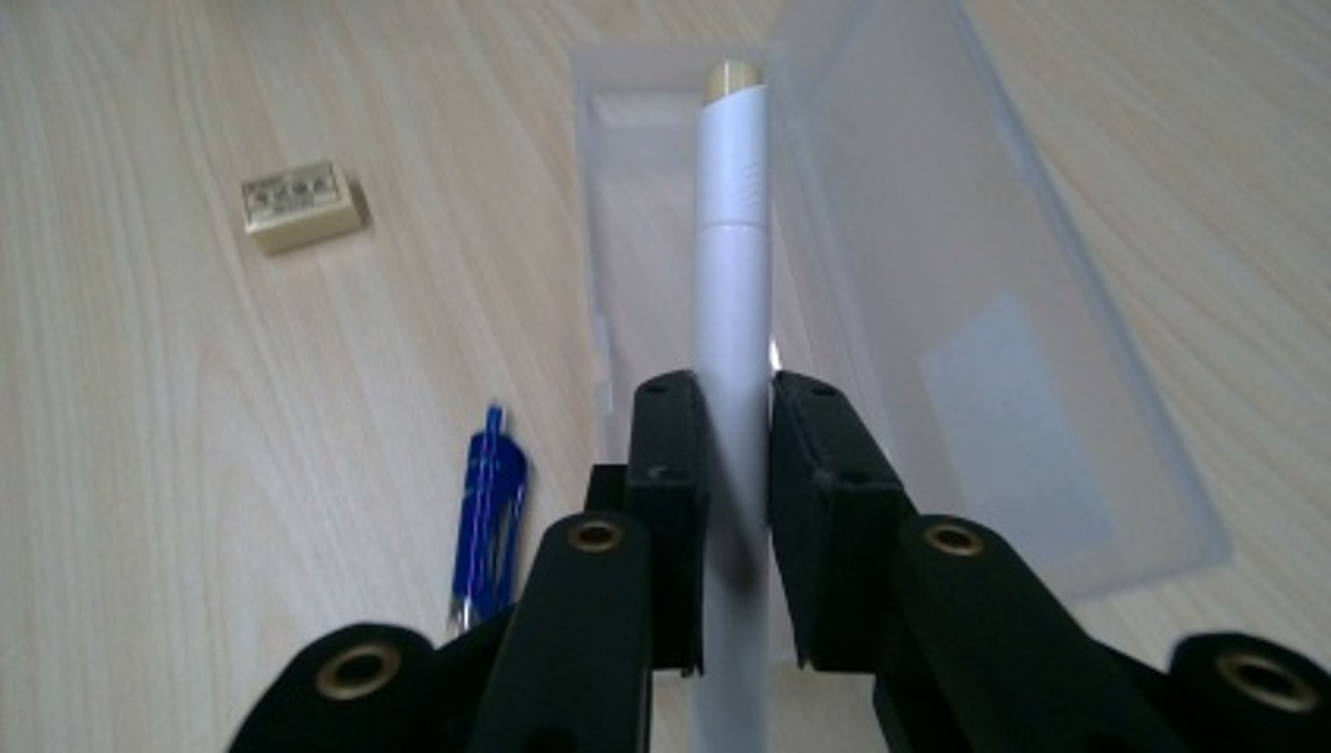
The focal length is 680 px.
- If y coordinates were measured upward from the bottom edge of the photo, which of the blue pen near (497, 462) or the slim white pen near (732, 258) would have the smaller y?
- the blue pen
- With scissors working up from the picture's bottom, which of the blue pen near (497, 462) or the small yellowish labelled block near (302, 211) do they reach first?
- the blue pen
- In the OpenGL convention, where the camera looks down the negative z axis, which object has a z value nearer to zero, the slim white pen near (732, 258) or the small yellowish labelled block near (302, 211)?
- the slim white pen
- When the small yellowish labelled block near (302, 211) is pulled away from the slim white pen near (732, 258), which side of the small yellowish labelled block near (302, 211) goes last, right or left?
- right
